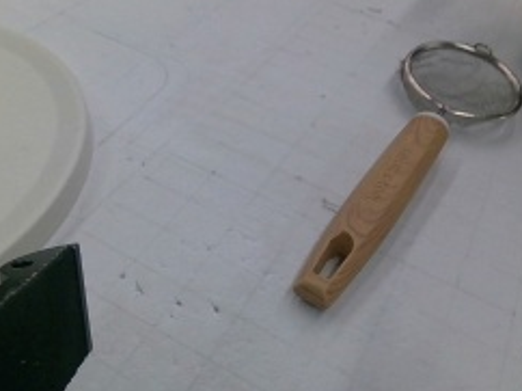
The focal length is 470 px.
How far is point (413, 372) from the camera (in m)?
0.171
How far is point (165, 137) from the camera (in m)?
0.236
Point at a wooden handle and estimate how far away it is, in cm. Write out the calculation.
Location: (359, 227)
Edges: (353, 194), (393, 223)
Size in the image = √((393 - 353)² + (223 - 194)²) = 49 px
Physical size ≈ 2.1 cm
Depth = focal length × physical size / size in the image = 470 × 2.1 / 49 = 20.1 cm
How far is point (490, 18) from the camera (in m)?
0.361
